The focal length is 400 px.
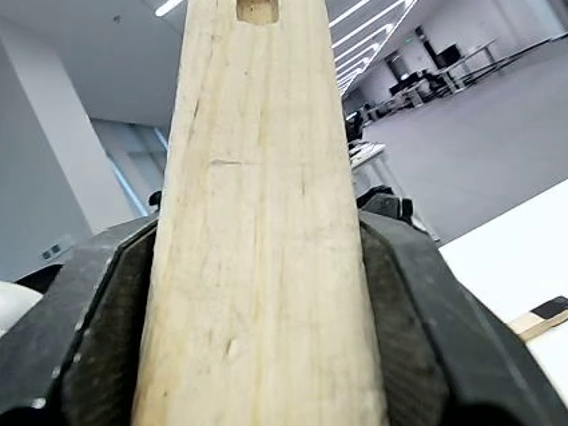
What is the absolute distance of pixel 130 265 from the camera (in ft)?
0.231

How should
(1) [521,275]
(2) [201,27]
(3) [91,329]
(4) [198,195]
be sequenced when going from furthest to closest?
(1) [521,275] > (2) [201,27] > (4) [198,195] > (3) [91,329]

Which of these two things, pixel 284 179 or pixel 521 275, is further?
pixel 521 275

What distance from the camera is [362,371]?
6.8 centimetres

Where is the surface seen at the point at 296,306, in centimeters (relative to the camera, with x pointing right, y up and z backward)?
(0.2, -1.6, -7.1)

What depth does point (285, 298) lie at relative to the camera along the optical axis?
0.071m

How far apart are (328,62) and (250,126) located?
28 millimetres

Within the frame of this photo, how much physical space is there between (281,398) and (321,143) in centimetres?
5.1

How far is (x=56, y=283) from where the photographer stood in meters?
0.063

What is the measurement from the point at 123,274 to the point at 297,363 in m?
0.032

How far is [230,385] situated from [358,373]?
2.1 centimetres

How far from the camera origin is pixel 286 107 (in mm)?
92

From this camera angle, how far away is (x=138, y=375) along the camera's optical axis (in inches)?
2.61

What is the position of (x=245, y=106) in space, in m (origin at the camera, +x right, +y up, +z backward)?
(-0.009, 0.024, -0.090)

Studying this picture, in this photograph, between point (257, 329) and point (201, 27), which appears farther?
point (201, 27)

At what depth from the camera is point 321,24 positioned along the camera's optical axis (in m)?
0.104

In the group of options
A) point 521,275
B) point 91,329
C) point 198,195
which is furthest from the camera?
point 521,275

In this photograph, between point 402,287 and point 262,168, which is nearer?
point 402,287

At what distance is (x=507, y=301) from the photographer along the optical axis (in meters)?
0.485

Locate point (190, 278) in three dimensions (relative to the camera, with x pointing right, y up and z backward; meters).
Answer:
(-0.017, -0.012, -0.072)

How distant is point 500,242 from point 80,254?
647 mm

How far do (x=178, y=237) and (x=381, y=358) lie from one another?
41 mm

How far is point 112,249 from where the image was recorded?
6.9 cm
